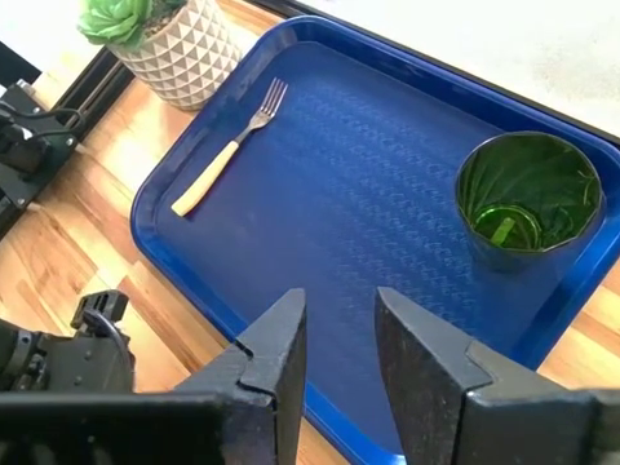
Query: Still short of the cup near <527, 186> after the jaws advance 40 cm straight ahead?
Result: no
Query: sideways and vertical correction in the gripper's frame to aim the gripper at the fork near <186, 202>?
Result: Move 15.2 cm left and 8.4 cm down.
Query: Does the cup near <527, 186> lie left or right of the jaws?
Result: The answer is right.
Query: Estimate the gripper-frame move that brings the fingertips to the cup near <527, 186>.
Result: It's 17.0 cm right, 2.8 cm down and 23.7 cm forward.
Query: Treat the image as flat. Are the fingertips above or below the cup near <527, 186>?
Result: In the image, the fingertips are below the cup near <527, 186>.
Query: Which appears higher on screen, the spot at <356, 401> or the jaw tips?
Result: In the image, the jaw tips appear higher than the spot at <356, 401>.
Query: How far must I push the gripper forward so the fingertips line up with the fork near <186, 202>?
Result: That'd be 38.5 cm.
